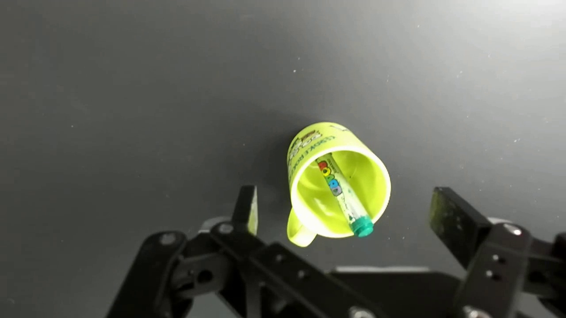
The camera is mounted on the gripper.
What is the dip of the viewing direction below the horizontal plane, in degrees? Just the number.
71

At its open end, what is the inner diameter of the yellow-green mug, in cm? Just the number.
7.9

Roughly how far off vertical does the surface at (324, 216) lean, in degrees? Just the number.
6

